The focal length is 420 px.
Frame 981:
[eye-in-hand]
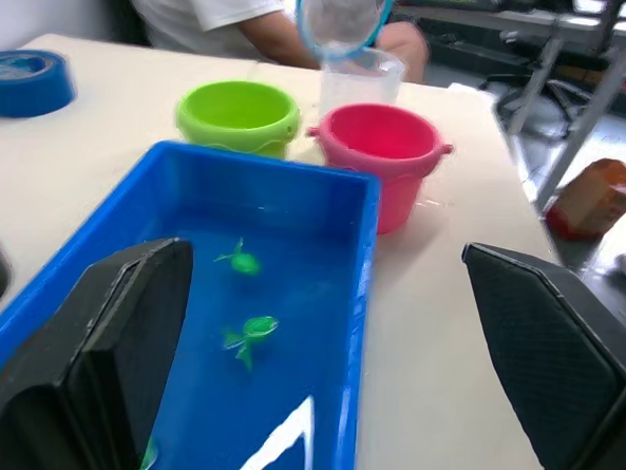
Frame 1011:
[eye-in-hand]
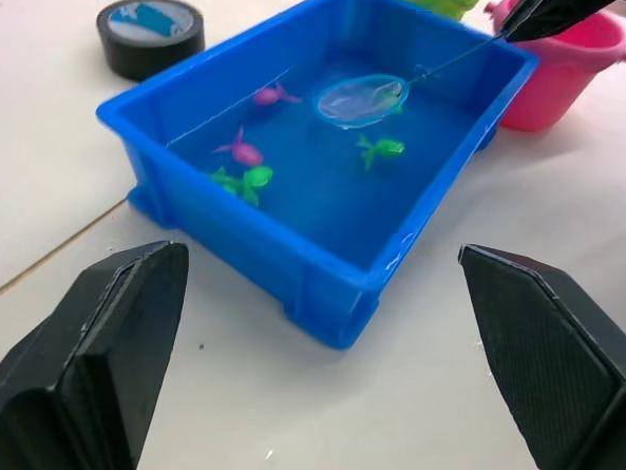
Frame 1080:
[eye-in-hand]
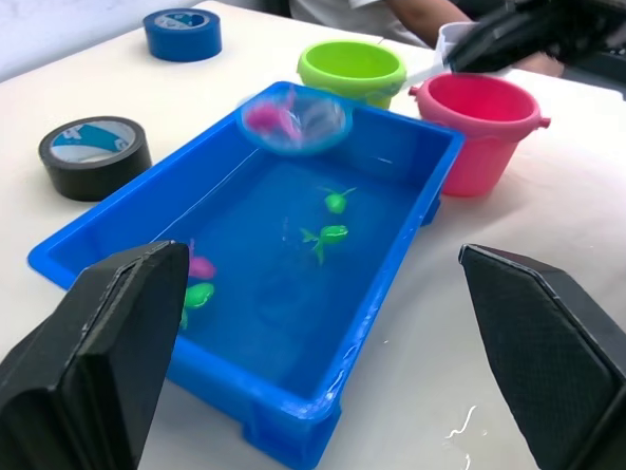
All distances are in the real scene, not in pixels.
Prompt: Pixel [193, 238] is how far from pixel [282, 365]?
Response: 130 mm

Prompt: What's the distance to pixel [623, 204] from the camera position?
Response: 446 mm

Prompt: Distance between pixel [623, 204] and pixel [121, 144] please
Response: 536 mm

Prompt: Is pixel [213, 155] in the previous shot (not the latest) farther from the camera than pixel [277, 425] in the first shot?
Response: Yes

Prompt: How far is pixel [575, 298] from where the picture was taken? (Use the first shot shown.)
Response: 69 mm

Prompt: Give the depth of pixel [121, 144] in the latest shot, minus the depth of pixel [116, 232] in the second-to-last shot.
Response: 141 mm

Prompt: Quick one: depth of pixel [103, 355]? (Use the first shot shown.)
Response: 60 mm

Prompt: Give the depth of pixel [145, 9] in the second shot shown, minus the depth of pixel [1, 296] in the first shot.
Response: 73 mm

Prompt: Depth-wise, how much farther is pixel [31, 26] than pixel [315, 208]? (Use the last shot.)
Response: 247 mm

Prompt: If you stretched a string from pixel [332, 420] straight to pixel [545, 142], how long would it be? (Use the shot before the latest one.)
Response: 333 mm

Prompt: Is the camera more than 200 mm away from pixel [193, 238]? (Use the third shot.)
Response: Yes

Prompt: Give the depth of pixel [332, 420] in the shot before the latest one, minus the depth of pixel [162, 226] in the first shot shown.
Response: -150 mm

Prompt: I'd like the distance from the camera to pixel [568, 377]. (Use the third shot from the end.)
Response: 67 mm

